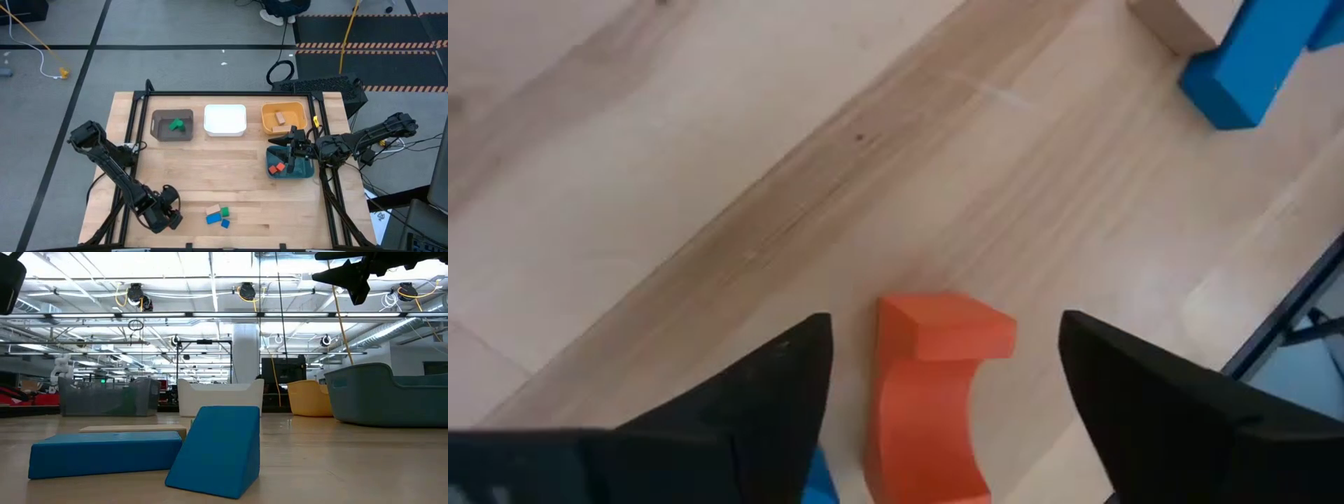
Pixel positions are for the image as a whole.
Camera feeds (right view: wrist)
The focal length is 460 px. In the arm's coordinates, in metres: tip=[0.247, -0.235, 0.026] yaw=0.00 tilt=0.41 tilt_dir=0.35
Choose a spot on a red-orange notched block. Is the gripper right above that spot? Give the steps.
Red-orange notched block: at (931, 398)
Going straight down, the gripper lands at: (926, 323)
Offset right in the image: about 0.006 m
Offset up in the image: about -0.028 m
Image right, in the arm's axes = (cos(yaw), sin(yaw)) = (cos(0.00), sin(0.00)) = (1.000, 0.000)
Image up, in the arm's axes = (-sin(yaw), cos(yaw)) = (0.000, 1.000)
Move = offset right * image right + offset up * image up = 0.006 * (1.000, 0.000) + (-0.028) * (0.000, 1.000) = (0.006, -0.028) m
Goal = tip + move = (0.247, -0.235) + (0.006, -0.028) = (0.253, -0.263) m
Distance to move = sqrt(0.006^2 + (-0.028)^2) = 0.029 m
Lined up (within 0.02 m)? 0.029 >= 0.02, so no
